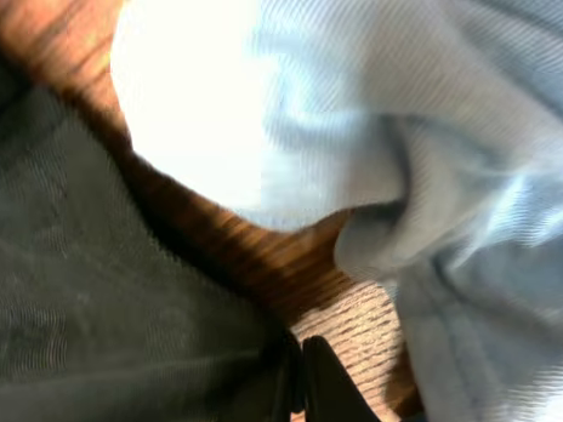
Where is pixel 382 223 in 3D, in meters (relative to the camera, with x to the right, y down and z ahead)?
(0.018, 0.002, 0.070)

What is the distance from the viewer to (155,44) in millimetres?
62

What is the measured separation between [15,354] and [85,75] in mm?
82

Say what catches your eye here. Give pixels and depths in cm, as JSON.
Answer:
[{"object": "black fabric", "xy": [57, 298], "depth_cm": 11.0}]

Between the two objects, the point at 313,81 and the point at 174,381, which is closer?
the point at 313,81

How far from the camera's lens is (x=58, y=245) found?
0.348ft

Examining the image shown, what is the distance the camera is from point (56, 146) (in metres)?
0.098

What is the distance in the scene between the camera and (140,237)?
0.342 ft

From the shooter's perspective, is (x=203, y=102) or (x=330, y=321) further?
(x=330, y=321)

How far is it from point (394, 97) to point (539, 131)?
24 mm

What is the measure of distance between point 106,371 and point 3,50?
0.289ft

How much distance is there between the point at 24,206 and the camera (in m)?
0.103

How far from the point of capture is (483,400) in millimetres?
72

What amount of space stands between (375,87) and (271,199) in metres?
0.026

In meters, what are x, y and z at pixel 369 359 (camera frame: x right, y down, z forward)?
(0.025, 0.042, 0.109)

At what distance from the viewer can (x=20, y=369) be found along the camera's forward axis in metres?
0.116

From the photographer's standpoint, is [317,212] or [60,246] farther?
[60,246]

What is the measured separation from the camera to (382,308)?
0.101 m
